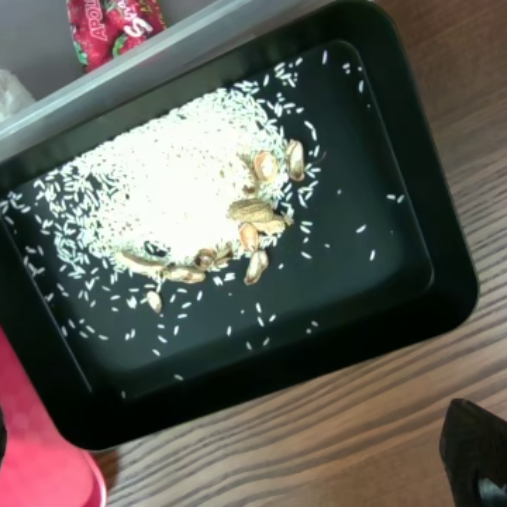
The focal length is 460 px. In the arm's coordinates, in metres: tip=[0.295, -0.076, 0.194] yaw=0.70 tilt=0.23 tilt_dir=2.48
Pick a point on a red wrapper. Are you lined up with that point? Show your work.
Red wrapper: at (111, 23)
Going straight down, the gripper lands at: (239, 243)
Gap right in the picture ≈ -0.073 m
Gap up in the picture ≈ 0.129 m
Picture right, in the arm's axes = (cos(yaw), sin(yaw)) = (cos(0.70), sin(0.70)) = (0.765, 0.644)
Picture up, in the arm's axes = (-sin(yaw), cos(yaw)) = (-0.644, 0.765)
Move = gap right × picture right + gap up × picture up = -0.073 × (0.765, 0.644) + 0.129 × (-0.644, 0.765) = (-0.139, 0.052) m
Goal = tip + move = (0.295, -0.076) + (-0.139, 0.052) = (0.156, -0.024) m
Distance to move = √((-0.139)² + 0.052²) = 0.148 m
Lined up (within 0.02 m)? 0.148 ≥ 0.02, so no
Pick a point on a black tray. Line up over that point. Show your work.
Black tray: at (119, 393)
Going straight down, the gripper lands at: (239, 243)
Gap right in the picture ≈ -0.084 m
Gap up in the picture ≈ -0.111 m
Picture right, in the arm's axes = (cos(yaw), sin(yaw)) = (cos(0.70), sin(0.70)) = (0.765, 0.644)
Picture up, in the arm's axes = (-sin(yaw), cos(yaw)) = (-0.644, 0.765)
Move = gap right × picture right + gap up × picture up = -0.084 × (0.765, 0.644) + (-0.111) × (-0.644, 0.765) = (0.007, -0.139) m
Goal = tip + move = (0.295, -0.076) + (0.007, -0.139) = (0.302, -0.215) m
Distance to move = √(0.007² + (-0.139)²) = 0.139 m
Lined up before the move (within 0.02 m)? 0.139 ≥ 0.02, so no
